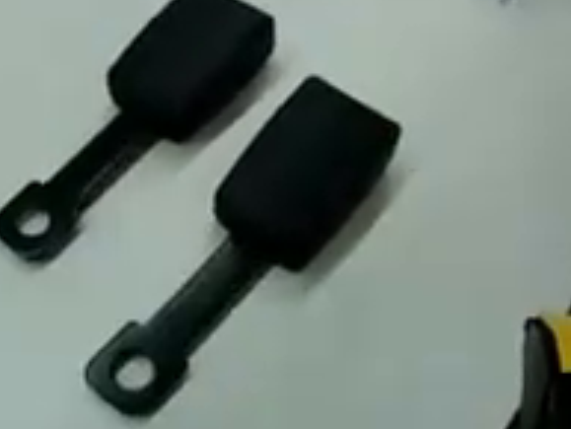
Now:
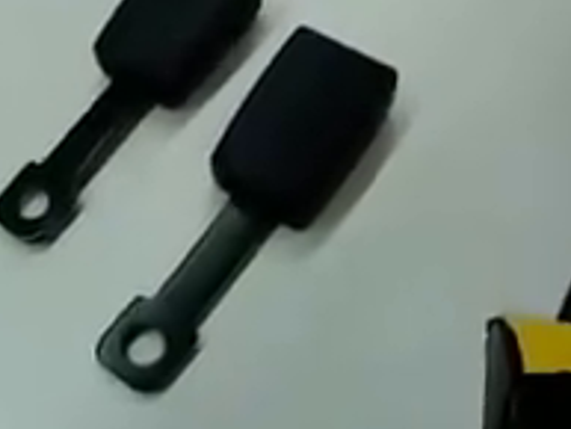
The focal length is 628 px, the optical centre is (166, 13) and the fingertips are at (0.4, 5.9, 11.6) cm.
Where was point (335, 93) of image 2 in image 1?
[340, 142]
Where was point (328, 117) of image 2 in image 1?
[330, 165]
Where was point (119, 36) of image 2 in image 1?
[133, 68]
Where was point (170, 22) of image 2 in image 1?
[184, 58]
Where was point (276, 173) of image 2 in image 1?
[276, 214]
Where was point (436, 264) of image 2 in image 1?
[423, 314]
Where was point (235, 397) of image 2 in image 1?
[221, 428]
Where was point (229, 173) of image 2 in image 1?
[230, 210]
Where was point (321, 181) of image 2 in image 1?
[318, 226]
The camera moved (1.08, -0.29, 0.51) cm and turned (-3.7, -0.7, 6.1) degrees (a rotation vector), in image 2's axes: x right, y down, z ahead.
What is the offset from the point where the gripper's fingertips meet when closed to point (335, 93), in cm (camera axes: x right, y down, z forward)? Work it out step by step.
Same point in image 1: (340, 142)
Lens distortion: too large to triangulate
Depth by eye ≈ 23.1 cm
Right of the camera ≈ 6.4 cm
Down from the camera ≈ 3.0 cm
Offset = (right, down, depth) - fingertips = (6.4, 3.0, 23.1) - (0.4, 5.9, 11.6) = (6.0, -2.9, 11.5) cm
Between the fingers? no
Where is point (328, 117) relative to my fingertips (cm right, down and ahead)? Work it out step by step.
Same point in image 1: (330, 165)
Lens distortion: too large to triangulate
Depth by eye ≈ 22.5 cm
Right of the camera ≈ 6.0 cm
Down from the camera ≈ 3.9 cm
Offset = (right, down, depth) - fingertips = (6.0, 3.9, 22.5) - (0.4, 5.9, 11.6) = (5.6, -2.0, 10.9) cm
Between the fingers? no
